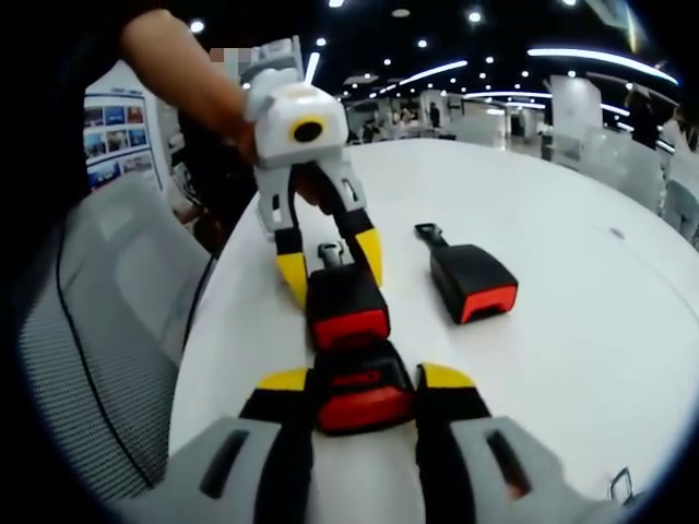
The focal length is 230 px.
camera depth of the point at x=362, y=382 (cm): 10
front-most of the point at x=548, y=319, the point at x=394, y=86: point at x=548, y=319
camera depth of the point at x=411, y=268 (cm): 22
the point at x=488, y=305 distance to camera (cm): 14
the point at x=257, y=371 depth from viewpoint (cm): 14
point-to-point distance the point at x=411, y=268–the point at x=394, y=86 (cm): 633
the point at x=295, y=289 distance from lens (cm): 17
